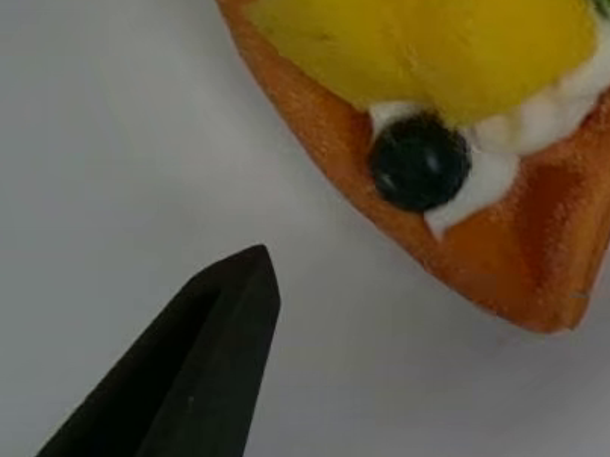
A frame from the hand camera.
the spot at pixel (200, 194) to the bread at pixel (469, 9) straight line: 89mm
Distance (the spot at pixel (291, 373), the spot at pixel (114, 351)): 35mm
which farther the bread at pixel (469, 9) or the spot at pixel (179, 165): the spot at pixel (179, 165)
